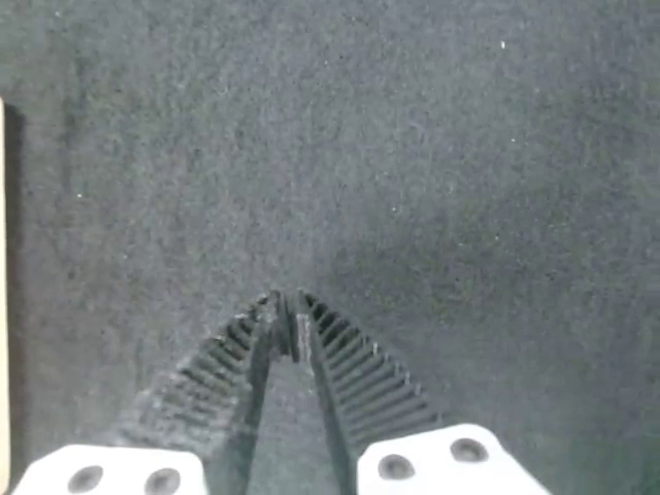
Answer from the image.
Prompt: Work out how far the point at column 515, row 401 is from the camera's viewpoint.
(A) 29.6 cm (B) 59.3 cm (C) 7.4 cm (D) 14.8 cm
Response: D

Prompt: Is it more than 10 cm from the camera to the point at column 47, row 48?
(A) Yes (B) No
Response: A

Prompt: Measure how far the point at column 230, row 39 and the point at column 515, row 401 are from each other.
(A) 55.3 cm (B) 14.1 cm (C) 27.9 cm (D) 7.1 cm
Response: B

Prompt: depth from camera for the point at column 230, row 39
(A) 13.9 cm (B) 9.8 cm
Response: A

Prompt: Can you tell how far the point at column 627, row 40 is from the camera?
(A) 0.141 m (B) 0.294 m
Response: A

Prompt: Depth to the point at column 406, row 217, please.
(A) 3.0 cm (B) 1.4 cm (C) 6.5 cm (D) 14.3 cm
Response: D

